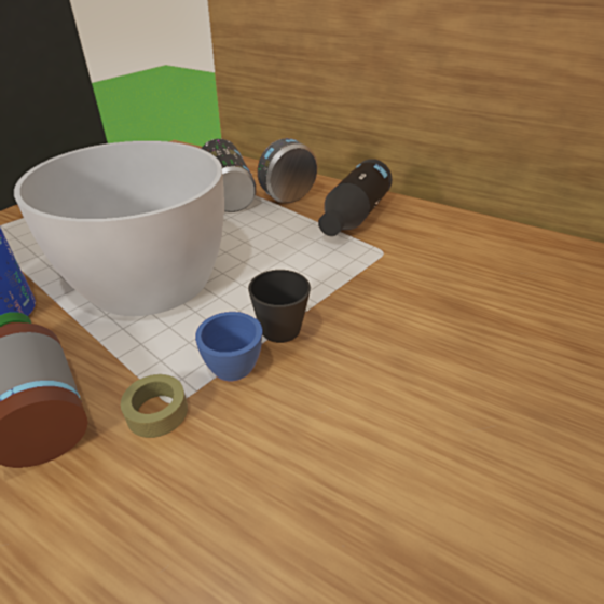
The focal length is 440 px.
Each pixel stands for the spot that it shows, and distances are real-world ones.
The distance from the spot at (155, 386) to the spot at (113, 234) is 12.8cm.
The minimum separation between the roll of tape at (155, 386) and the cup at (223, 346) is 2.5cm.
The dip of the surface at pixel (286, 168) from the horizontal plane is 90 deg.
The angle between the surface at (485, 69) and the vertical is 0 deg.
